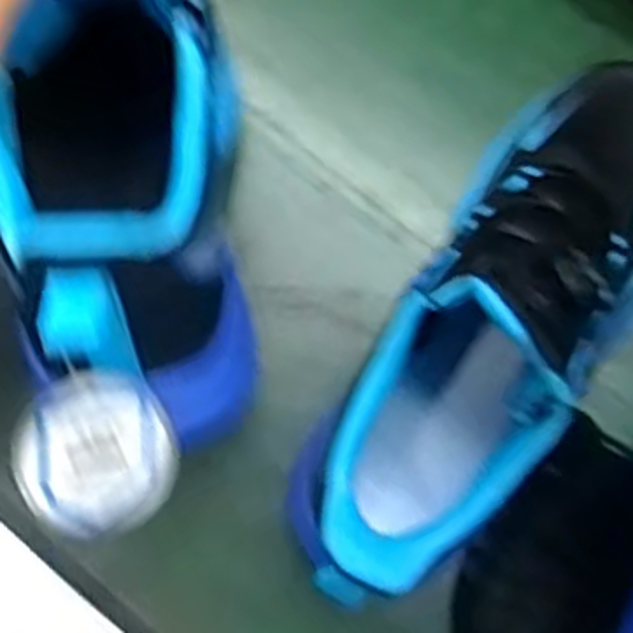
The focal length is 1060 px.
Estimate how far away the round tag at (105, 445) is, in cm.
33.7
